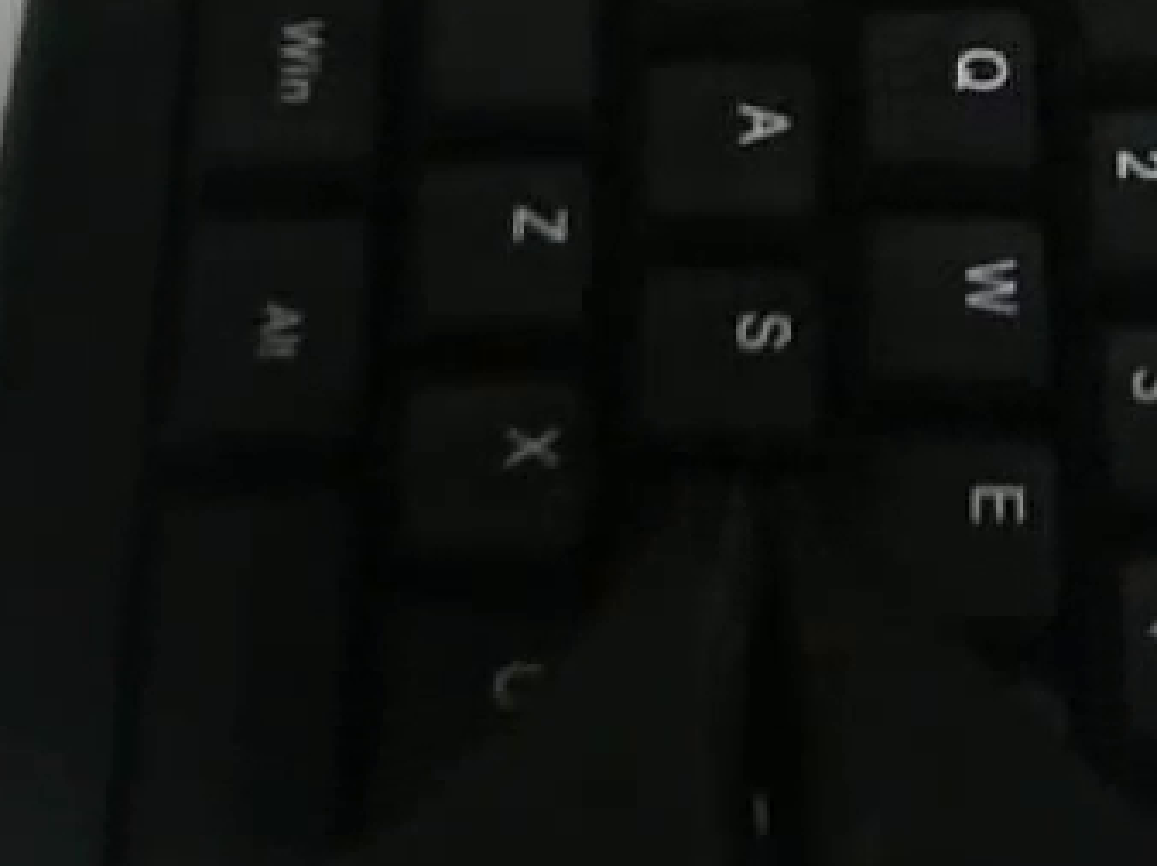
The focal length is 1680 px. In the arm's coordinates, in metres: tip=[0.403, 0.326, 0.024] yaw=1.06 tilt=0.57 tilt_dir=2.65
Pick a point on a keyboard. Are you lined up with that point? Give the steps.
Keyboard: pixel (1025, 114)
Where the gripper would land: (762, 680)
Offset right in the image ~ 0.022 m
Offset up in the image ~ 0.047 m
Image right, in the arm's axes = (cos(yaw), sin(yaw)) = (cos(1.06), sin(1.06)) = (0.489, 0.872)
Image up, in the arm's axes = (-sin(yaw), cos(yaw)) = (-0.872, 0.489)
Move = offset right * image right + offset up * image up = 0.022 * (0.489, 0.872) + 0.047 * (-0.872, 0.489) = (-0.030, 0.042) m
New position = tip + move = (0.403, 0.326) + (-0.030, 0.042) = (0.373, 0.368) m
Distance to move = sqrt((-0.030)**2 + 0.042**2) = 0.052 m
Lined up (within 0.02 m)? 0.052 >= 0.02, so no
